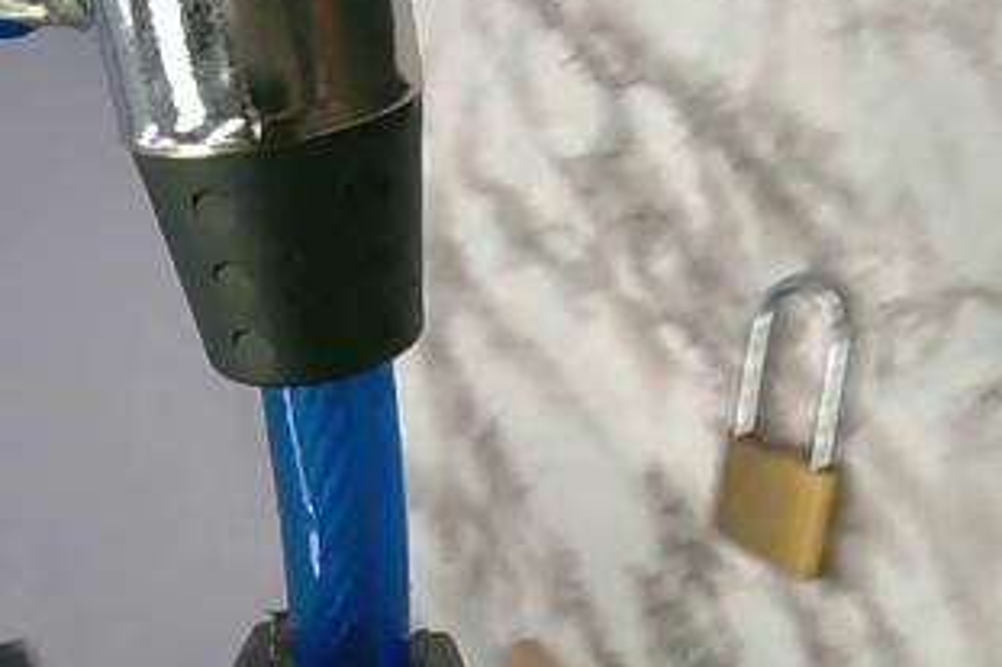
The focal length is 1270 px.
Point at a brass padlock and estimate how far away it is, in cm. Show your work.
Pixel: (778, 494)
Opposite edges: (764, 558), (821, 274)
Size in pixels = sqrt((821 - 764)**2 + (558 - 274)**2) = 290 px
Actual size ~ 11.4 cm
Distance from the camera = focal length * actual size / size in pixels = 1270 * 11.4 / 290 = 49.9 cm
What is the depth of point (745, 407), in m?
0.522
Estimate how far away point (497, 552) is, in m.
0.697
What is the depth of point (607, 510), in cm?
61.2
